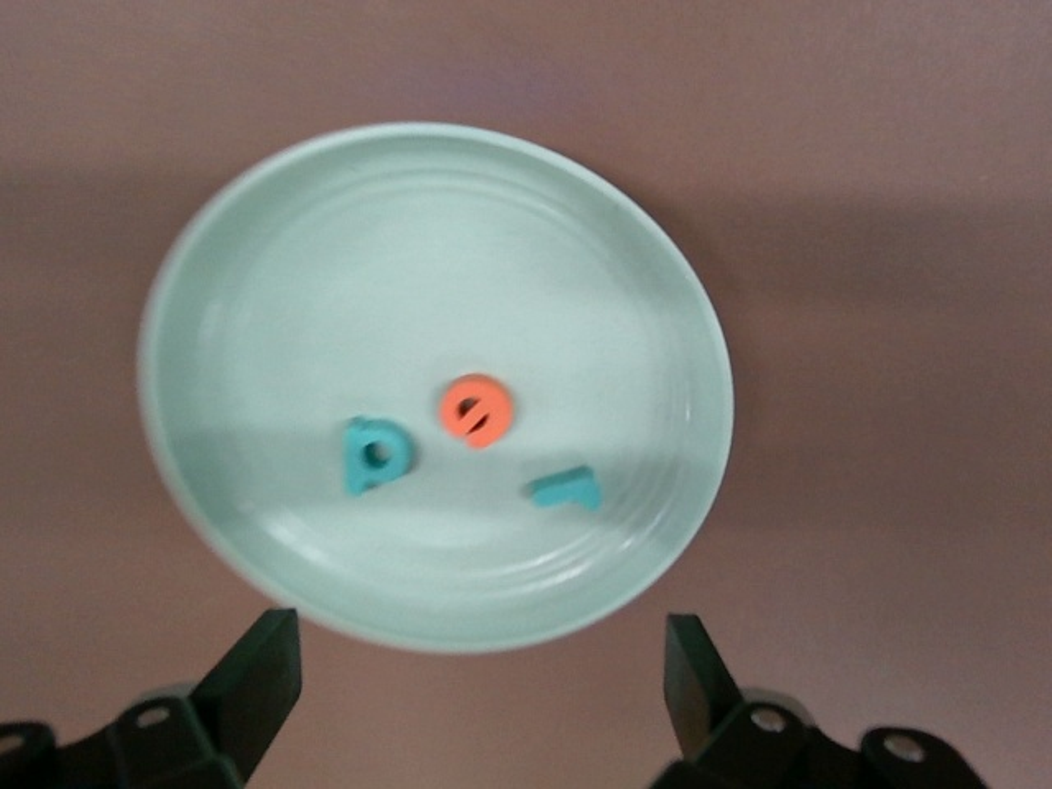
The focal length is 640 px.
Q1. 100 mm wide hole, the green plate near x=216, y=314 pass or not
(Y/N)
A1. N

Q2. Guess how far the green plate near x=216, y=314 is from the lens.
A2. 213 mm

